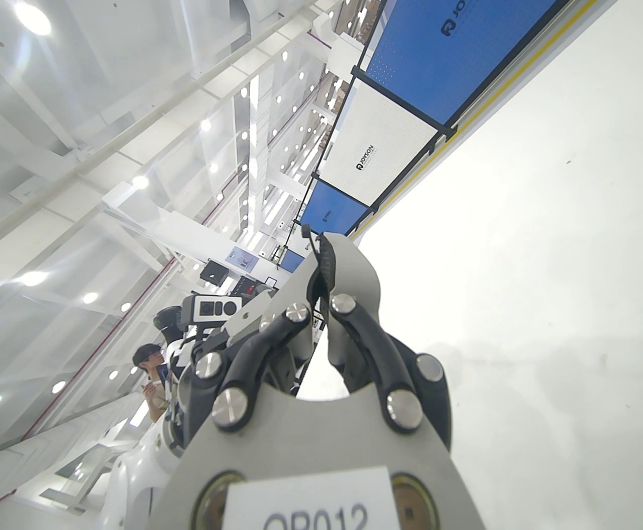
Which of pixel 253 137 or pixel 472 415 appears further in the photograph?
pixel 253 137

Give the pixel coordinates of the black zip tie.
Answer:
[305, 232]

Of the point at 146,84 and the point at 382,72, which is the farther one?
the point at 146,84

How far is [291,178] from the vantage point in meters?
8.029

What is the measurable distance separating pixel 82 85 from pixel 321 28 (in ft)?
24.980

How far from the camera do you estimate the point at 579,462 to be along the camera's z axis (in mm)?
115

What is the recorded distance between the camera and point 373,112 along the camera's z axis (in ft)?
7.547

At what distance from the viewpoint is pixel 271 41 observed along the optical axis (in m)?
7.077

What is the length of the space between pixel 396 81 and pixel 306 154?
261.42 inches

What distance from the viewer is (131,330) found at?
21.546 feet

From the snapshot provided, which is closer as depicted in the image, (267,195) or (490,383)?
(490,383)

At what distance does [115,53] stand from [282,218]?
5.384 metres

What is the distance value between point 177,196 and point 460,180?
25.854 feet

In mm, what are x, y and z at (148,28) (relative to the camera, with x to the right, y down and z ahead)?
(-3942, -4947, 4857)

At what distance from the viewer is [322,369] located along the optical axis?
503 mm

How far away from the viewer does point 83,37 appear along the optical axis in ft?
13.251

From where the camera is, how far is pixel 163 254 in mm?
6914

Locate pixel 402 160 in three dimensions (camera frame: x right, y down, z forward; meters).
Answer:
(0.883, -1.074, 2.617)
